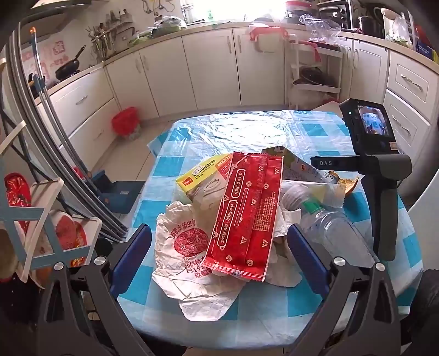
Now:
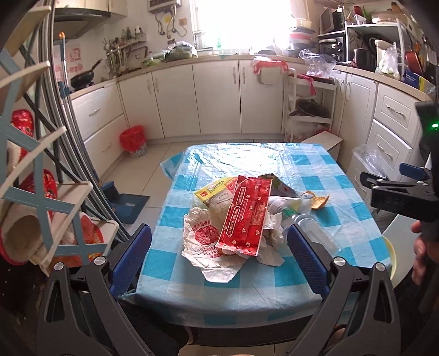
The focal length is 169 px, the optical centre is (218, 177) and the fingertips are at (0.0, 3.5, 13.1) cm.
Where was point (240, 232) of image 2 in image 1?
[238, 243]
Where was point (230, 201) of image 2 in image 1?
[223, 192]
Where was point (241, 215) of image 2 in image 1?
[239, 215]
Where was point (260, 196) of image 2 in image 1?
[267, 183]
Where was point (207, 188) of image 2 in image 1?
[193, 172]
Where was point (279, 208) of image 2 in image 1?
[296, 200]
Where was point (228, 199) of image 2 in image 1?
[220, 188]
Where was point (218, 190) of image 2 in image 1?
[206, 175]
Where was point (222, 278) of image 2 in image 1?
[209, 314]
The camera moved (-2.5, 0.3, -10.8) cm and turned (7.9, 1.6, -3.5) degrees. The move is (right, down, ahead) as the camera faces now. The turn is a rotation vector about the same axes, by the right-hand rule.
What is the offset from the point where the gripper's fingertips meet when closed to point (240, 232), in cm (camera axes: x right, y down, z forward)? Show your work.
Same point in image 1: (238, 243)
Lens distortion: small
Without the rotation = (238, 243) rotated by (-7.9, -1.6, 3.5) degrees = (229, 272)
Parallax in y = 272 − 232 = 40 px
Pixels from centre = 272 − 177 = 95 px
Depth = (focal length × move down − pixels from centre × move ahead) / parallax = (169 × 0.3 − 95 × (-10.8)) / 40 = (50.7 − (-1026)) / 40 = 1076.7 / 40 = 26.9 cm
Right of the camera ≈ 3.7 cm
Down from the camera ≈ 9.1 cm
Offset = (right, down, depth) − fingertips = (3.7, 9.1, 26.9) − (0.0, 3.5, 13.1) = (3.7, 5.6, 13.8) cm
Is that point where the fingertips would close? no
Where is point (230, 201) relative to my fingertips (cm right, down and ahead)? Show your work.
Same point in image 1: (223, 192)
Lens distortion: small
Without the rotation = (223, 192) rotated by (-7.9, -1.6, 3.5) degrees = (217, 216)
Parallax in y = 216 − 201 = 15 px
Pixels from centre = 216 − 177 = 39 px
Depth = (focal length × move down − pixels from centre × move ahead) / parallax = (169 × 0.3 − 39 × (-10.8)) / 15 = (50.7 − (-421.2)) / 15 = 471.9 / 15 = 31.5 cm
Right of the camera ≈ 2.4 cm
Down from the camera ≈ 4.5 cm
Offset = (right, down, depth) − fingertips = (2.4, 4.5, 31.5) − (0.0, 3.5, 13.1) = (2.4, 1.0, 18.4) cm
Is that point where the fingertips would close? no
